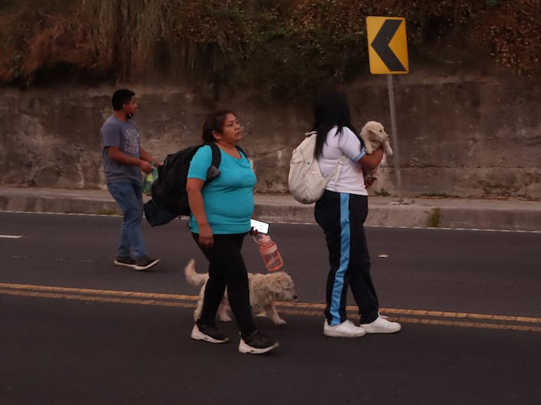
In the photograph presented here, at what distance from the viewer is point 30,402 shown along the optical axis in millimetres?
9006

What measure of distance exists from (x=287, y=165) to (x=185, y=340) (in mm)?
16760

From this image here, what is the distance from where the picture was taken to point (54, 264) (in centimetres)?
1671

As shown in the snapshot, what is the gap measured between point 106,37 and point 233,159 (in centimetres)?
2020

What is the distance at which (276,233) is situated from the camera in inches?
811

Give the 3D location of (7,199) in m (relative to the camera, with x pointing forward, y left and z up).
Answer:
(27.94, 4.54, 0.05)

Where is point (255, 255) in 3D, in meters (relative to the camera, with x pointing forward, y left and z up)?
(17.52, 0.16, -0.58)

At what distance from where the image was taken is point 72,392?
365 inches

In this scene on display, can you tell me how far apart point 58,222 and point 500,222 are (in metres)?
6.28

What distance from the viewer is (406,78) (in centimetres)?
2650

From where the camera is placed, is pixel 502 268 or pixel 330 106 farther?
pixel 502 268

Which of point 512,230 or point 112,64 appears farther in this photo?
point 112,64

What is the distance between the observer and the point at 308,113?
27723mm

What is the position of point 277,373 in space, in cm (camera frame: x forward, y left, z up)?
(976, -4, -103)

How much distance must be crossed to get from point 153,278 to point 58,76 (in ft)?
54.4

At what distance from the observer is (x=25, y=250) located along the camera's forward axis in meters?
18.3

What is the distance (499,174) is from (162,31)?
23.5 ft

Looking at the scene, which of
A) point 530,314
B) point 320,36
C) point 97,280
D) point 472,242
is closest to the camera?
point 530,314

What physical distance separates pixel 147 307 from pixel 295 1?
1613cm

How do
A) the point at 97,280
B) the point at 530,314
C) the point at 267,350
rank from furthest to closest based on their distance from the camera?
1. the point at 97,280
2. the point at 530,314
3. the point at 267,350

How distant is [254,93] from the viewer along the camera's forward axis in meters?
28.3

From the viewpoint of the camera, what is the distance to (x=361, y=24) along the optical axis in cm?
2688

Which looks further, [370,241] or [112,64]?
[112,64]
